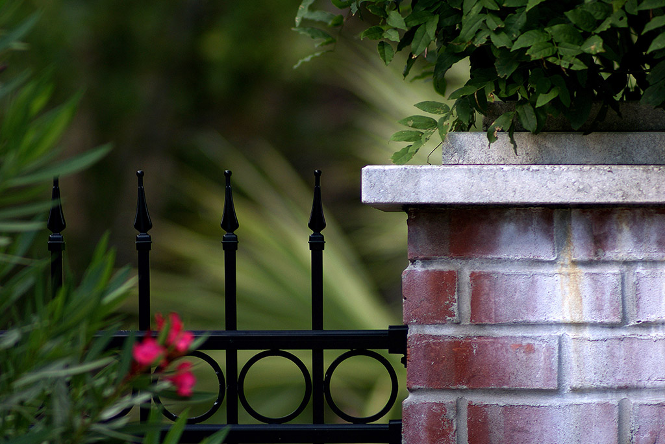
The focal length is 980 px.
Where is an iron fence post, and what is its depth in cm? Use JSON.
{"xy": [143, 268], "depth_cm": 139.2}
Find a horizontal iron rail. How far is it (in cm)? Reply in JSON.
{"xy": [293, 339], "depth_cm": 137.3}
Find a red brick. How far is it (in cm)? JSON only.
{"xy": [482, 362], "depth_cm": 126.4}
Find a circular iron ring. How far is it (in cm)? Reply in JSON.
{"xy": [256, 360], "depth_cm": 140.2}
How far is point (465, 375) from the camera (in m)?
1.267
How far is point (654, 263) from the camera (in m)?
1.260
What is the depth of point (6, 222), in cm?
101.4
